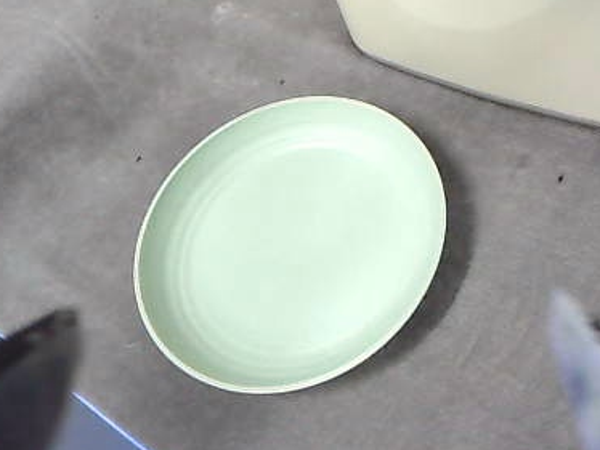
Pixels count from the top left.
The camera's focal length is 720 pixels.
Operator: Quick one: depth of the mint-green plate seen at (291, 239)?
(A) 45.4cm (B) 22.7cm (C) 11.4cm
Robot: A
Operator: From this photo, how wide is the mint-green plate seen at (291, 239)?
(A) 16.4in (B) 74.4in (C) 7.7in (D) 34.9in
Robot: C
